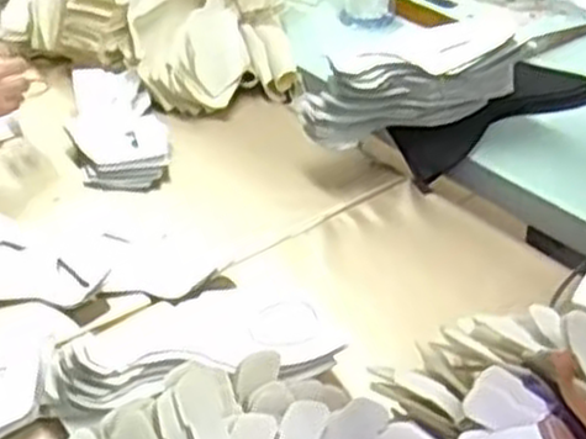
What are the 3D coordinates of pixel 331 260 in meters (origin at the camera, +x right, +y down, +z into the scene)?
(0.035, 0.037, 0.853)

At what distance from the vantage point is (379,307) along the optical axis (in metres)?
0.796

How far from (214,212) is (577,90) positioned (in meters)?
0.439

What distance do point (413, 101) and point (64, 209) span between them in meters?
0.355

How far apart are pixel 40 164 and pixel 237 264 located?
0.292 meters

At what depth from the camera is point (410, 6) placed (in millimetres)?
1221

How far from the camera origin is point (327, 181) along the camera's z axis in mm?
973

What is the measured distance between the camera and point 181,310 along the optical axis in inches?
30.89

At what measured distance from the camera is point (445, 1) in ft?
3.980

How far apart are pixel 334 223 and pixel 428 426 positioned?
0.309 metres

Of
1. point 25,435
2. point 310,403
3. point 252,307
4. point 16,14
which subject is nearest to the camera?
point 310,403

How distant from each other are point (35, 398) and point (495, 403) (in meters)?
0.328

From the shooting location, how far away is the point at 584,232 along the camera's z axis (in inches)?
33.48

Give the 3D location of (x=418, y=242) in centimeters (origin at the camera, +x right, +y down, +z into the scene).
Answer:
(11.6, 2.1, 87.7)

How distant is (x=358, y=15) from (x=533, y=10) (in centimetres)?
24.3

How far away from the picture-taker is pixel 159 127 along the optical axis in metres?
1.037

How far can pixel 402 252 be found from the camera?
34.16 inches

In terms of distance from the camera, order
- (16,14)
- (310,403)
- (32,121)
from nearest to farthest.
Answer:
1. (310,403)
2. (32,121)
3. (16,14)

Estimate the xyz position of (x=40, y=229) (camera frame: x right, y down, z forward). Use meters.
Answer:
(-0.232, 0.009, 0.903)

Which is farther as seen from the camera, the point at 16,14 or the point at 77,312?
the point at 16,14

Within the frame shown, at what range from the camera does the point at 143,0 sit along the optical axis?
3.702 feet

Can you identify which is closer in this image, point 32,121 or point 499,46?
point 499,46

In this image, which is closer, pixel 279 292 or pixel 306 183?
pixel 279 292
